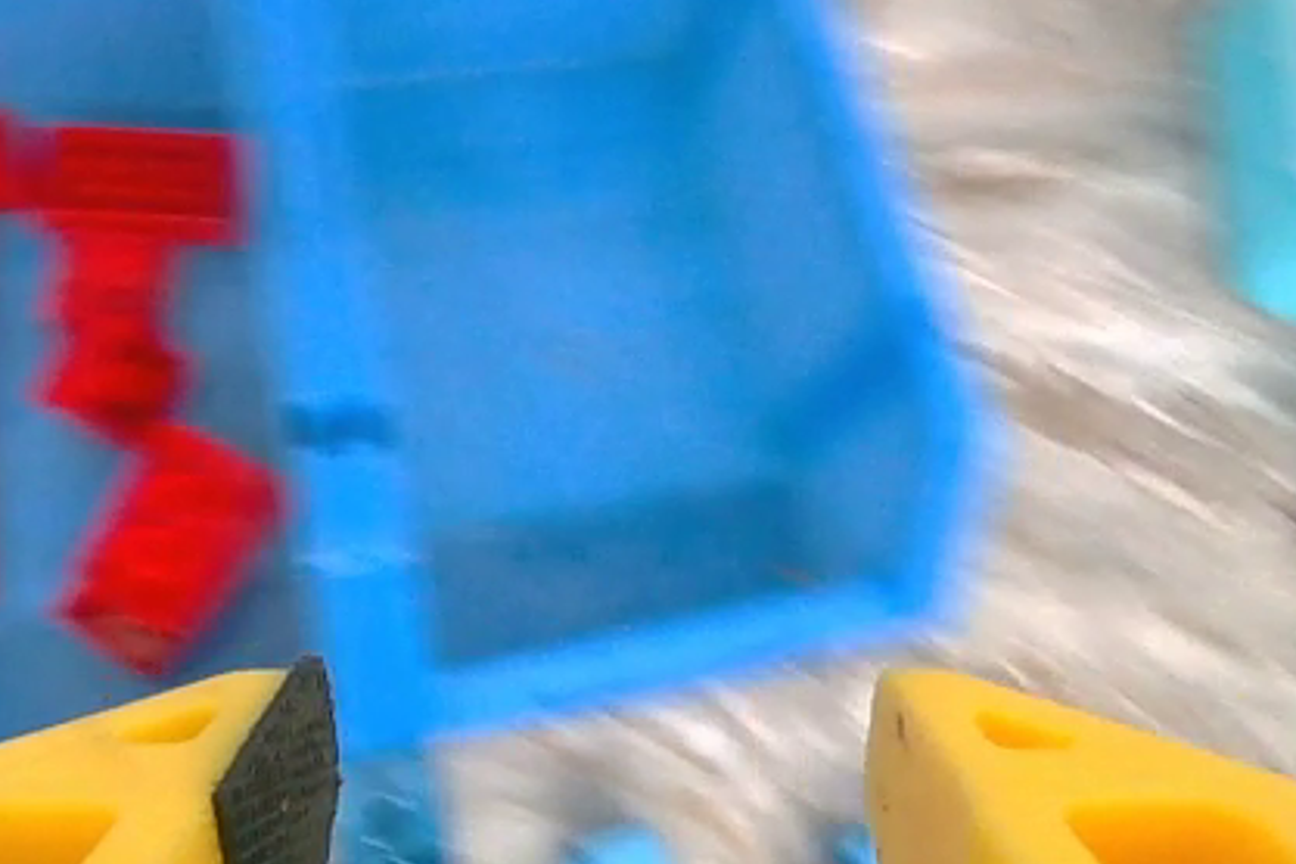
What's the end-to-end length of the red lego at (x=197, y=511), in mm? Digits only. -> 63
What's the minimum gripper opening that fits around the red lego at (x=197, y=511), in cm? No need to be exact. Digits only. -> 4
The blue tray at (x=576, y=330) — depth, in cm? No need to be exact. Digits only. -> 41
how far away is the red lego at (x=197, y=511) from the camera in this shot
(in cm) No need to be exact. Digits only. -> 33
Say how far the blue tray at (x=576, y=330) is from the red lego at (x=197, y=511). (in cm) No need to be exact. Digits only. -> 14
